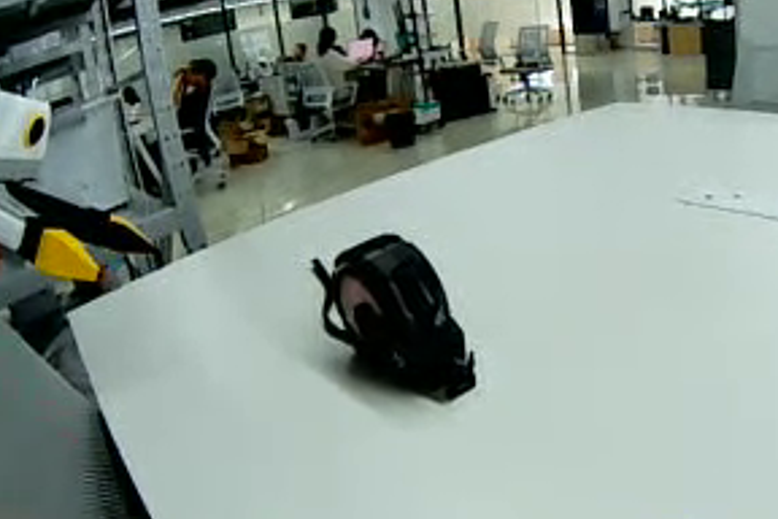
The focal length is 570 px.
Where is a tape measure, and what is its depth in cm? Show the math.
Position in the image: (398, 314)
Endpoints: (357, 246), (421, 392)
Size in pixels = √((421 − 357)² + (392 − 246)²) = 159 px
Real size ≈ 9.8 cm
Distance = focal length × real size ÷ size in pixels = 570 × 9.8 ÷ 159 = 35.1 cm
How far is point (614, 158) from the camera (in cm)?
79.9
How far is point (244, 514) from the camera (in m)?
0.263
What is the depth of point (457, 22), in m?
5.075
